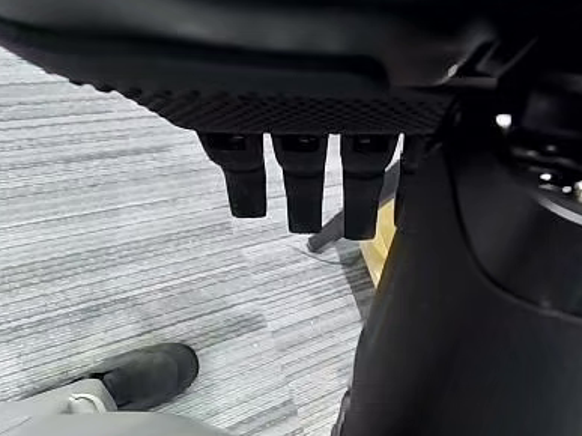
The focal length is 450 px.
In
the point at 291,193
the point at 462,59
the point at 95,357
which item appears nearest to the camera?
the point at 462,59

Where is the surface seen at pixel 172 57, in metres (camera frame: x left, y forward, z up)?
(0.014, 0.057, 0.019)

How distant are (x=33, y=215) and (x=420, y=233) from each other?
576 millimetres

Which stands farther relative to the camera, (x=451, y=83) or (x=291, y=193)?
(x=291, y=193)

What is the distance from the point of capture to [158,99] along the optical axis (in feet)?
0.269

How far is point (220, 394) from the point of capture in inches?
21.99

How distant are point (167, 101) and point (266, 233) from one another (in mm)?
538

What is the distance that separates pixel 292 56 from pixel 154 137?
22.94 inches

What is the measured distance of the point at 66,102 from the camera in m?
0.585

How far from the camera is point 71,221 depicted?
558mm

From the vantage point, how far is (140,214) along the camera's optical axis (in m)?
0.579

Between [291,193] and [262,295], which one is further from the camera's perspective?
[262,295]

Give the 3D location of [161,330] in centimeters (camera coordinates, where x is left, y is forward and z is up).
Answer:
(14.9, 55.7, -13.1)

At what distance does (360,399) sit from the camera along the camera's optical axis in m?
0.076

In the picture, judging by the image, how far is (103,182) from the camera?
22.69 inches

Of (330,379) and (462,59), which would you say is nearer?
(462,59)

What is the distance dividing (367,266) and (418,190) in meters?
0.613

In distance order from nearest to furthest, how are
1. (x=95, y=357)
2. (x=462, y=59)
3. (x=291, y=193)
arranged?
(x=462, y=59) → (x=291, y=193) → (x=95, y=357)

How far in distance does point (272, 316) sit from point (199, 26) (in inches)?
22.28

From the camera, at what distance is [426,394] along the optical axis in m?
0.062

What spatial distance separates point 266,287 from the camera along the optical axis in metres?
0.603

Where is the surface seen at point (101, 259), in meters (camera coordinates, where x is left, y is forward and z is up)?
(0.216, 0.558, -0.047)

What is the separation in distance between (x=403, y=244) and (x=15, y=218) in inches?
22.70
